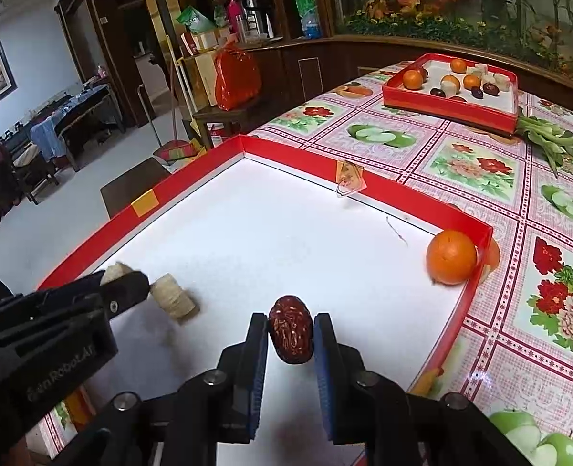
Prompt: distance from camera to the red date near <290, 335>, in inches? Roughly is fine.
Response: 4 in

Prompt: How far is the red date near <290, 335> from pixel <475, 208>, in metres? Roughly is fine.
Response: 0.19 m

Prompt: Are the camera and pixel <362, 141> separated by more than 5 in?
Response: Yes

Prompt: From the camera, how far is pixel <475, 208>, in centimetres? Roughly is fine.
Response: 20 cm

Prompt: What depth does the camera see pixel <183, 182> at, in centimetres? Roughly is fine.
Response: 26 cm

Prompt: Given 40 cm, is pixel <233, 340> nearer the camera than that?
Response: Yes

